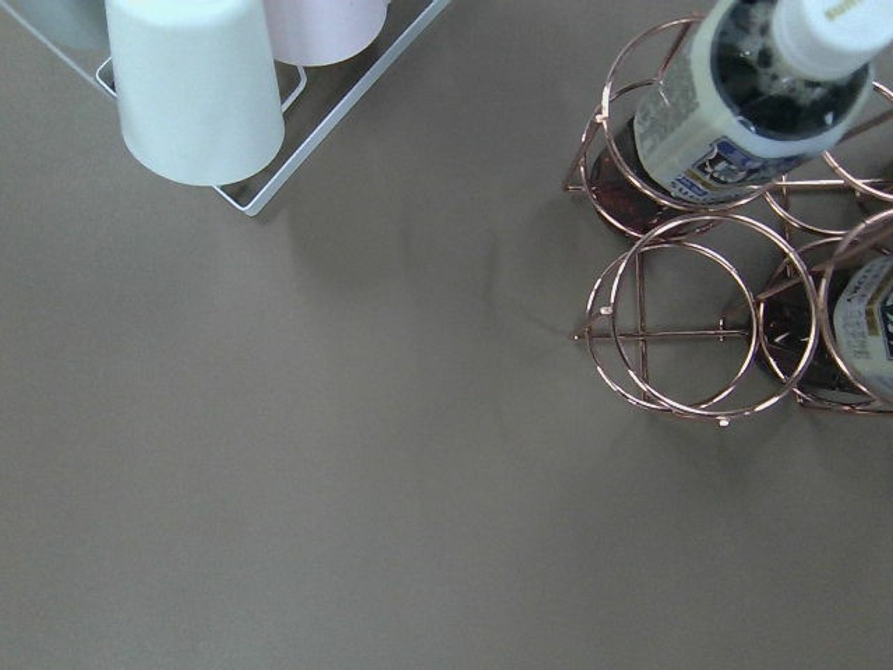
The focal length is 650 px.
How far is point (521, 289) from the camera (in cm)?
38.2
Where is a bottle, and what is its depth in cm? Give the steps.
Location: (768, 87)
Edges: (695, 33), (834, 142)
Span in pixels = √((834 − 695)² + (142 − 33)²) = 177 px
Actual span ≈ 5.6 cm
Depth = focal length × actual span / span in pixels = 650 × 5.6 / 177 = 20.6 cm
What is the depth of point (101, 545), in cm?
37.8
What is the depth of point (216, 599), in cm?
37.3
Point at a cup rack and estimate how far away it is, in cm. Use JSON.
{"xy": [621, 341], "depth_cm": 37.7}
